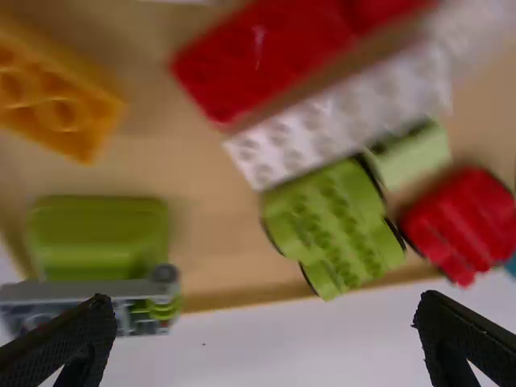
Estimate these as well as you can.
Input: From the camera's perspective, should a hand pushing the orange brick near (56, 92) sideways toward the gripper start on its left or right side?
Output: Left.
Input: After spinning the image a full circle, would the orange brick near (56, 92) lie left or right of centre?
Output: Left.
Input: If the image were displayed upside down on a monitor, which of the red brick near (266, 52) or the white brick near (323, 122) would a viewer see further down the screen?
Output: The red brick.
